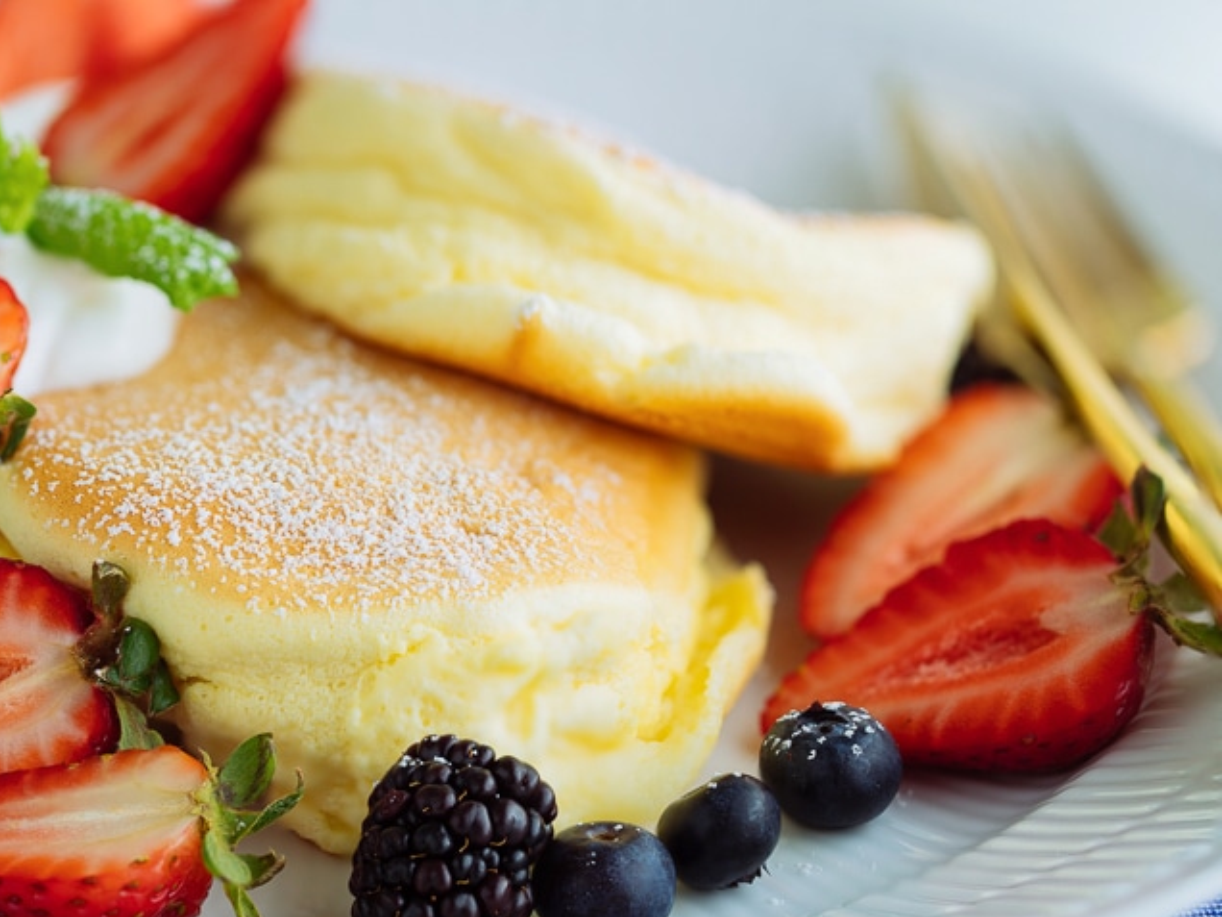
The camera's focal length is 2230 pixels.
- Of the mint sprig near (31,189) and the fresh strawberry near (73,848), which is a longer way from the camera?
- The mint sprig
